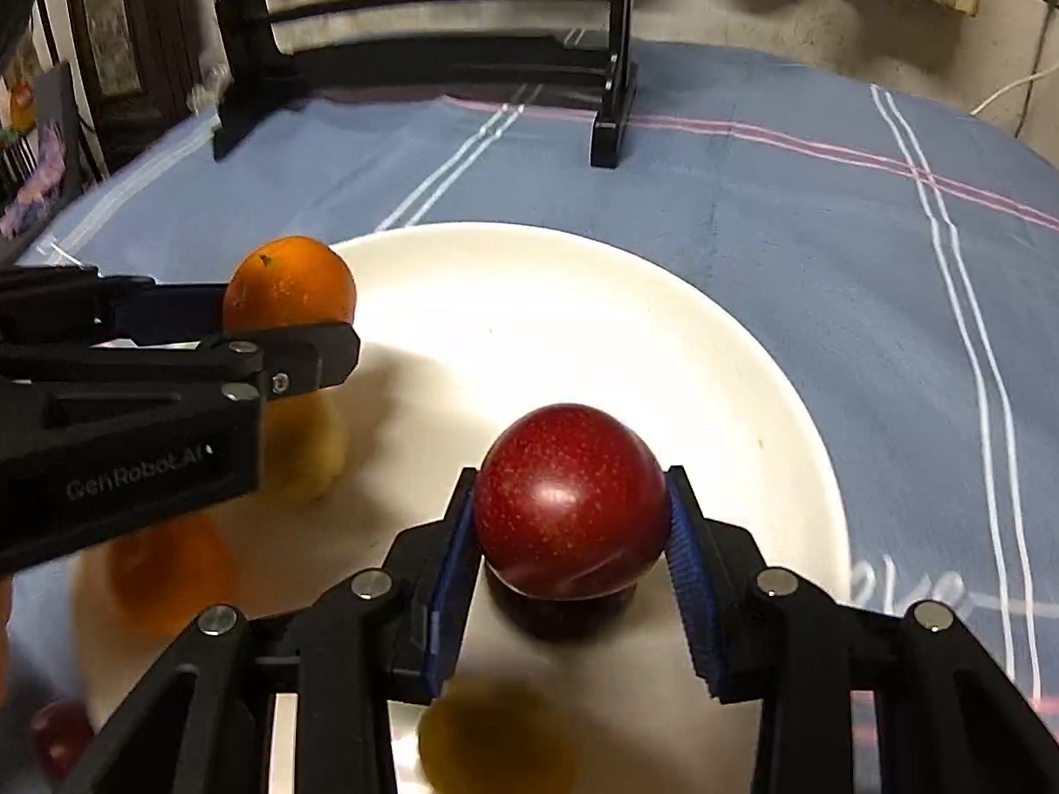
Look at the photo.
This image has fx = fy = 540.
If this shot were displayed mirrored, like a selfie preview, is the dark red plum located at x=571, y=499 on the left or right of the pale fruit located at x=307, y=454? Format: JSON
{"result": "left"}

If the pale fruit located at x=307, y=454 and the dark red plum located at x=571, y=499 were slid sideways until both sat on one line of sight from the camera, which would block the view of the other, the pale fruit located at x=307, y=454 or the dark red plum located at x=571, y=499? Format: JSON
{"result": "the dark red plum"}

If a photographer sorted just the pale fruit located at x=307, y=454 and the dark red plum located at x=571, y=499 into near and far layers, would the pale fruit located at x=307, y=454 go in the foreground or the background? Format: JSON
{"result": "the background"}

Using pixel coordinates with the origin at the top-left corner, does the dark red plum located at x=571, y=499 have a larger x value than the pale fruit located at x=307, y=454? Format: JSON
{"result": "yes"}

